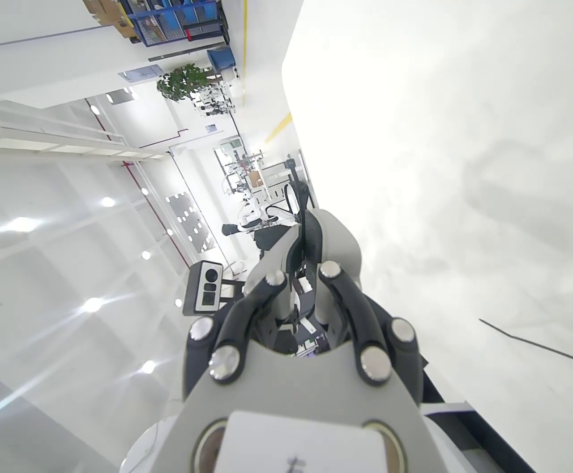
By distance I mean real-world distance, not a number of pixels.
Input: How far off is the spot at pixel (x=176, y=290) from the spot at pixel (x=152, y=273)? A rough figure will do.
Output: 0.8 m
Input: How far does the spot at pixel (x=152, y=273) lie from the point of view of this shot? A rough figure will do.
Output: 5.1 m
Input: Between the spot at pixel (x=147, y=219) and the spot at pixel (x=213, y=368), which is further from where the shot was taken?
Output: the spot at pixel (x=147, y=219)
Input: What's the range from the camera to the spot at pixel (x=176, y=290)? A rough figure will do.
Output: 5.5 m
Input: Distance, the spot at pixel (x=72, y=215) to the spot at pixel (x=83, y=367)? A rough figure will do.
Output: 2.8 m
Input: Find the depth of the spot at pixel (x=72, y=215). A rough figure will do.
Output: 4.0 m
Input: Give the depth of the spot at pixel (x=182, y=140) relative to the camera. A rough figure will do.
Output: 6.2 m
